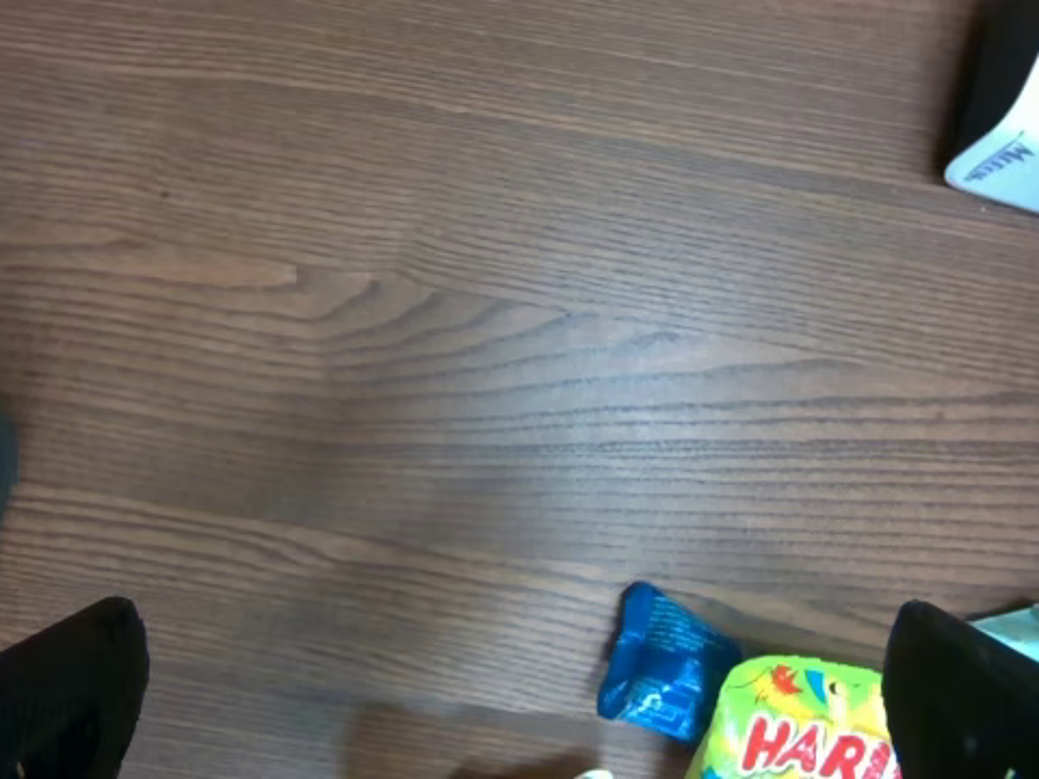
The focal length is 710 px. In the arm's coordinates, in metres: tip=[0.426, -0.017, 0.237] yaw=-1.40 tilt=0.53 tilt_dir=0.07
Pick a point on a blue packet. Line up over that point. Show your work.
Blue packet: at (674, 658)
Spot straight below the gripper: (472, 499)
Gap right in the picture ~ 0.090 m
Gap up in the picture ~ -0.068 m
Picture right, in the arm's axes = (cos(yaw), sin(yaw)) = (cos(-1.40), sin(-1.40)) = (0.170, -0.985)
Picture up, in the arm's axes = (-sin(yaw), cos(yaw)) = (0.985, 0.170)
Move = gap right * picture right + gap up * picture up = 0.090 * (0.170, -0.985) + (-0.068) * (0.985, 0.170) = (-0.052, -0.100) m
Goal = tip + move = (0.426, -0.017) + (-0.052, -0.100) = (0.374, -0.117) m
Distance to move = sqrt((-0.052)**2 + (-0.100)**2) = 0.113 m
Lined up already (within 0.02 m)? 0.113 >= 0.02, so no
